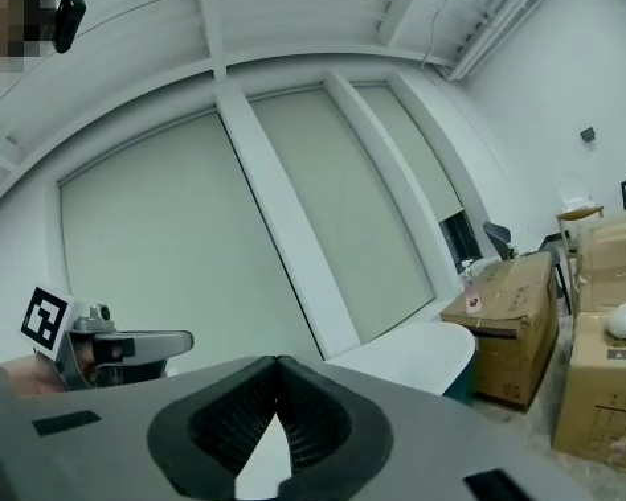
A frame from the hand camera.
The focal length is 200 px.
Operator: How far into the scene is the tub at 416,349, counting from the camera?
Robot: Around 109.4 cm.
Operator: How far into the scene is pixel 414,276, counting from the camera?
Robot: Around 152.5 cm.
Operator: How far into the scene is pixel 174,324, counting from the camera?
Robot: Around 101.7 cm.
Operator: How far into the scene is pixel 252,116, counting from the camera?
Robot: Around 126.8 cm.
Operator: How far into the scene is pixel 94,269, counting from the camera?
Robot: Around 91.1 cm.
